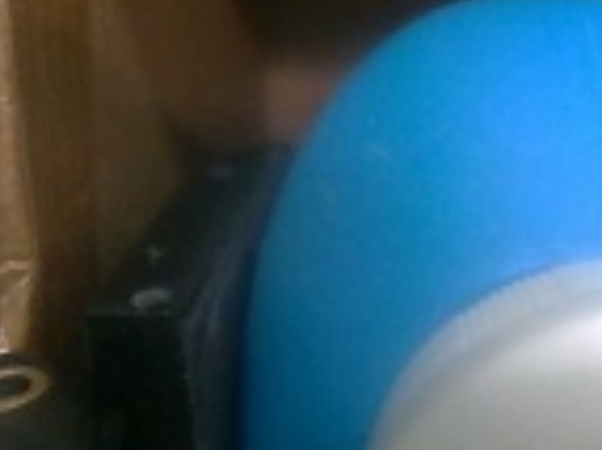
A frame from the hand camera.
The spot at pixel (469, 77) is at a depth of 78 millimeters.
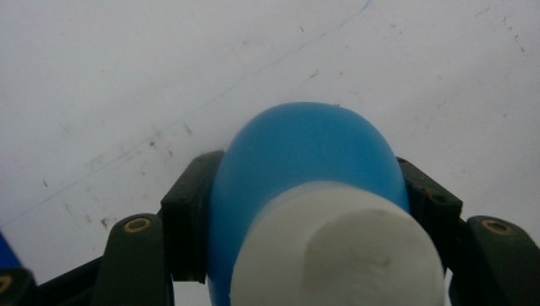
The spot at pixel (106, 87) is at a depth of 224 millimeters.
